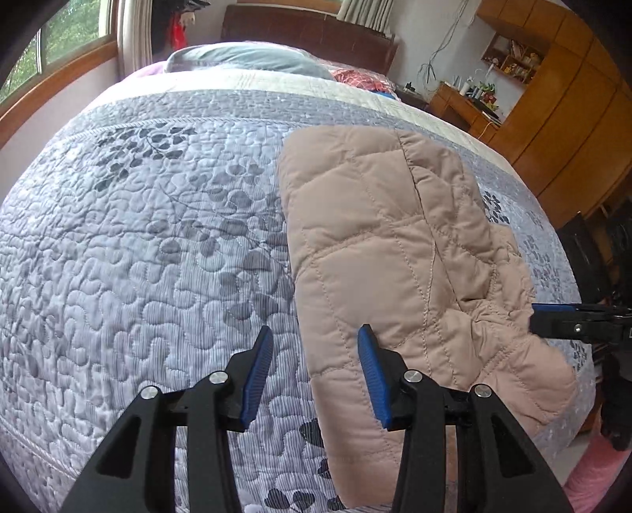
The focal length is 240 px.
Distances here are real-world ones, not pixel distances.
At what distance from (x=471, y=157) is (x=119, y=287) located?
0.75 meters

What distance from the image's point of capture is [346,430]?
11.3 cm

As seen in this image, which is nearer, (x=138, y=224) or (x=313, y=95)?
(x=138, y=224)

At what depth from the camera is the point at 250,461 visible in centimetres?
13.3

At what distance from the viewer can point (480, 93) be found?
1.86 metres

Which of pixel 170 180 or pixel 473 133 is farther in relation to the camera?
pixel 473 133

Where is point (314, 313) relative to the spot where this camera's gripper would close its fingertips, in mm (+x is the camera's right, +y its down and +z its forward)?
(0, -9, 8)

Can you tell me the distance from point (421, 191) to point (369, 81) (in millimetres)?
1643

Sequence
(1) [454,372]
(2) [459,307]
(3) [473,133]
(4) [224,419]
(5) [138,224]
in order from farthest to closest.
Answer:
(3) [473,133] → (5) [138,224] → (2) [459,307] → (1) [454,372] → (4) [224,419]

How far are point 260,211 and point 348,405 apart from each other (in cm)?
19.7

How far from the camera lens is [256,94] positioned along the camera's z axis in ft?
1.27

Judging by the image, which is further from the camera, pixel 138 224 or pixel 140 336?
pixel 138 224

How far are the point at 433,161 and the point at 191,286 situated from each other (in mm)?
236

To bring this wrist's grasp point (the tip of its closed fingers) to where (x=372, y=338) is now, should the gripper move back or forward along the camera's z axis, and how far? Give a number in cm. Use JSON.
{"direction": "back", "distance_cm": 2.4}

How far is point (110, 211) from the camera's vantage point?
19.5 centimetres

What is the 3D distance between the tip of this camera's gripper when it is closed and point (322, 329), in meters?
0.006

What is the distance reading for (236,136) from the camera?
299mm

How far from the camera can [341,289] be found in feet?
0.45

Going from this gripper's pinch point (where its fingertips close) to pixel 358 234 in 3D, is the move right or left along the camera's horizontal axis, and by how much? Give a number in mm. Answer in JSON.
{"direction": "right", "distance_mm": 27}

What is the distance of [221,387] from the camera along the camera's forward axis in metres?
0.07

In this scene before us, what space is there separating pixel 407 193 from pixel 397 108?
568 millimetres

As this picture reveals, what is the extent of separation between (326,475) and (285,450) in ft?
0.14

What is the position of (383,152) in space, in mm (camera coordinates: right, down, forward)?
(55, -93, 174)

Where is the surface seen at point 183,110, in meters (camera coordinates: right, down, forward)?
(-0.232, -0.279, 0.315)

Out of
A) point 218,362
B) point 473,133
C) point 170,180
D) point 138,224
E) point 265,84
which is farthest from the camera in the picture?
point 473,133

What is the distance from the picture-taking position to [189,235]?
0.679ft

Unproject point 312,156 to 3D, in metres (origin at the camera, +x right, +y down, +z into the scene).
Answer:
(-0.002, -0.088, 0.175)
